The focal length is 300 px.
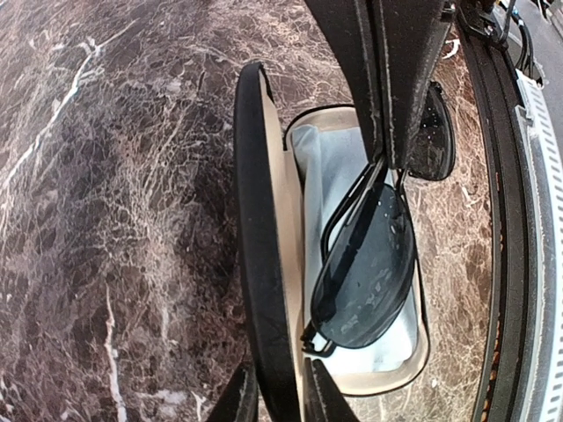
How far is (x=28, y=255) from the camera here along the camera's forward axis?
5.70 inches

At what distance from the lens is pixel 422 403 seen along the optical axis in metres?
0.144

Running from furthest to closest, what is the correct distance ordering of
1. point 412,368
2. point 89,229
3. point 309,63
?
point 309,63 > point 89,229 > point 412,368

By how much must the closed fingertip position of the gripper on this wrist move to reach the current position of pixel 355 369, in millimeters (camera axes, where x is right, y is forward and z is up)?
(36, 34, -20)

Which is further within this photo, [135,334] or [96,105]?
[96,105]

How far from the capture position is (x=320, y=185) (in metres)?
0.166

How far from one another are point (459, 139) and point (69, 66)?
1.050 ft

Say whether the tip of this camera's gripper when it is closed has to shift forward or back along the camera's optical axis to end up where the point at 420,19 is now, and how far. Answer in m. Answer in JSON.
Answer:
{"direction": "back", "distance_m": 0.031}

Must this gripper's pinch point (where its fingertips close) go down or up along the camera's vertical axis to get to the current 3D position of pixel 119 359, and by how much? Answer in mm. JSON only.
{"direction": "down", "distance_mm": 26}

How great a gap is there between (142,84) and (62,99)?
0.067m

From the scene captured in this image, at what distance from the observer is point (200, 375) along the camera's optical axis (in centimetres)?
14.0

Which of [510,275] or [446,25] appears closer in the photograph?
[446,25]

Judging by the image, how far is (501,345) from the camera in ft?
0.520

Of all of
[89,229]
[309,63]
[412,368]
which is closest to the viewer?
[412,368]

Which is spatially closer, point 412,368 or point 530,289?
point 412,368

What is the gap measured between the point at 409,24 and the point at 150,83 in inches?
7.04

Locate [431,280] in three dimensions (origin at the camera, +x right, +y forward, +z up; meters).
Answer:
(0.098, 0.167, -0.042)

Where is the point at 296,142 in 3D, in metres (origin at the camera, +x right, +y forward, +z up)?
(0.013, 0.175, 0.041)

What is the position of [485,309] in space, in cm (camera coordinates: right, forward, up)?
(14.5, 16.5, -6.7)

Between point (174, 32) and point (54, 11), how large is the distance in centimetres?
16.5

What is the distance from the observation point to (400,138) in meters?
0.093

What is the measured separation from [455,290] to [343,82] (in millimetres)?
164

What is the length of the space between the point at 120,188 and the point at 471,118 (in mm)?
274

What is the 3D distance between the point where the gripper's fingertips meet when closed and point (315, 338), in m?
0.019

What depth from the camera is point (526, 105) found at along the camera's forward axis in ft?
0.741

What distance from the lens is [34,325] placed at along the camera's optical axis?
13.3 centimetres

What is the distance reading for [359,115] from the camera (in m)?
0.095
